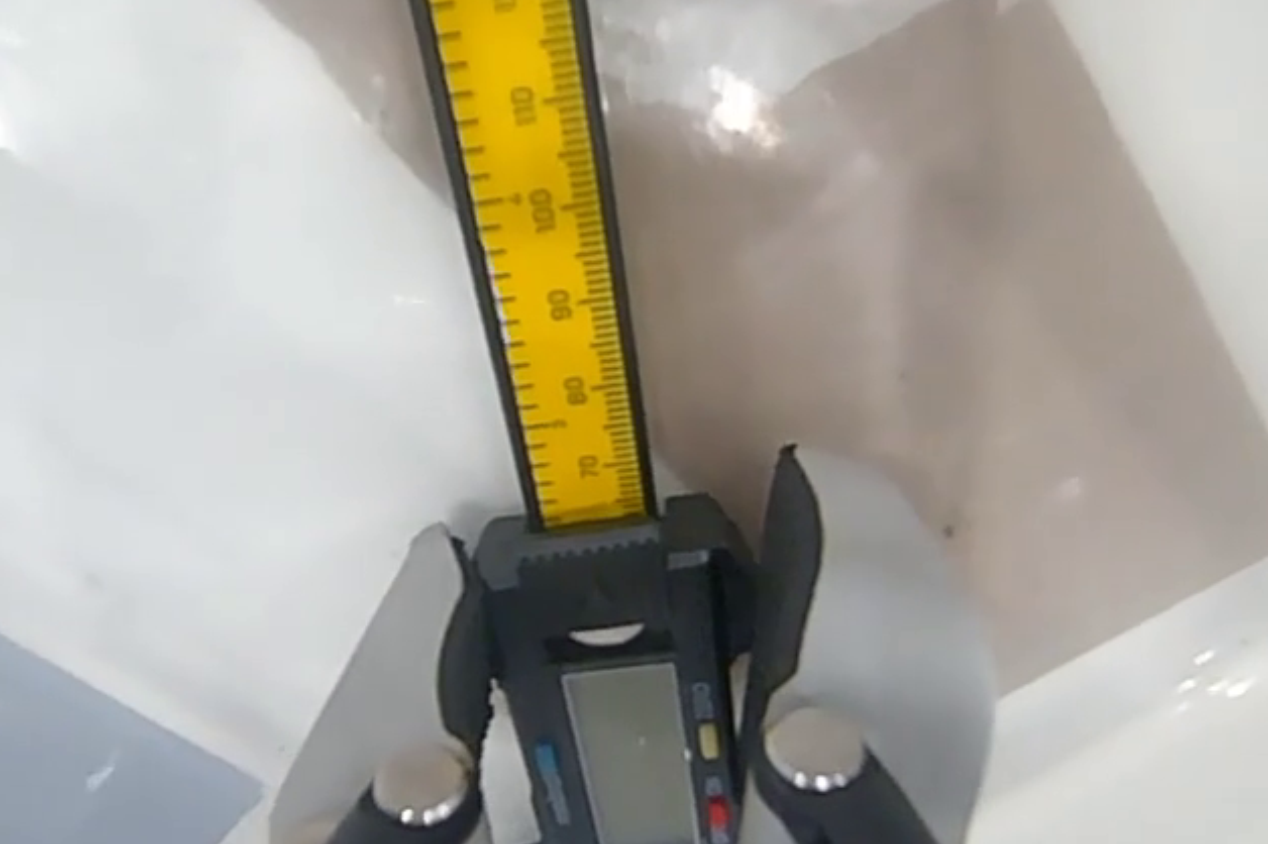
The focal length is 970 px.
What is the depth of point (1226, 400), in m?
0.115
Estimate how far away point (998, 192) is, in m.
0.101
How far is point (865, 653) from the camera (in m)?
0.095
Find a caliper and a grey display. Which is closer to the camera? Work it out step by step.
Caliper: at (493, 35), depth ≈ 8.5 cm
Grey display: at (632, 760), depth ≈ 12.7 cm
Compare the depths: 8.5 < 12.7
Answer: caliper
